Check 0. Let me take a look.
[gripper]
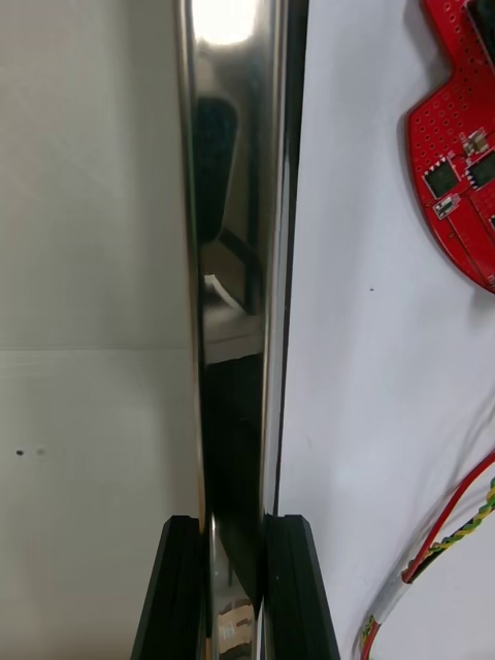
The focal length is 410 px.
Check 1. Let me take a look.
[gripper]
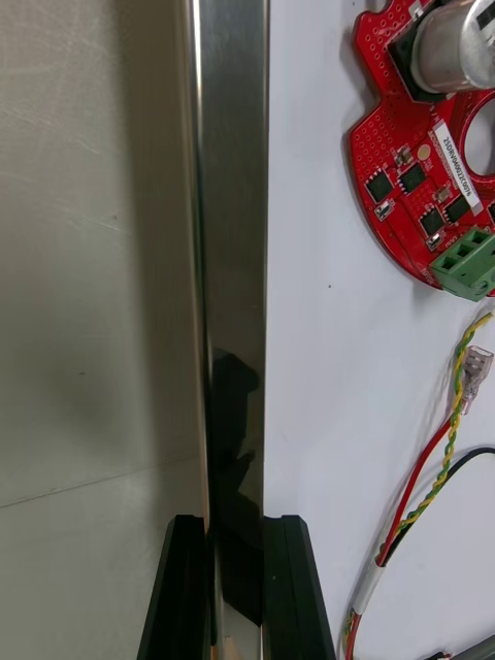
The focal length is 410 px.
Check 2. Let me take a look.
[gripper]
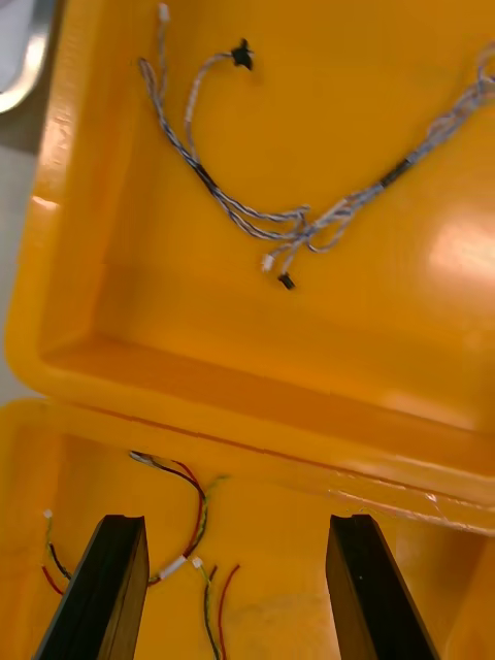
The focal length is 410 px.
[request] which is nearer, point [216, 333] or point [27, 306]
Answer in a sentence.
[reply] Measured from the camera, the closer of point [216, 333] and point [27, 306] is point [27, 306].
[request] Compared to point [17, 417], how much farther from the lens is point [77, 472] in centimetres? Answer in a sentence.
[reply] In this image, point [77, 472] is behind point [17, 417] by roughly 7.3 cm.
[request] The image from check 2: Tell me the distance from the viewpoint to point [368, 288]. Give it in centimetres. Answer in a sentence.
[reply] In camera coordinates, point [368, 288] has a depth of 25.5 cm.
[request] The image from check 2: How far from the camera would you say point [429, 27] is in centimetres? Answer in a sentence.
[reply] Along the camera's viewing axis, point [429, 27] is 23.2 cm out.
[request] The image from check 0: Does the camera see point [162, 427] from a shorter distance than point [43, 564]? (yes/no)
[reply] Yes
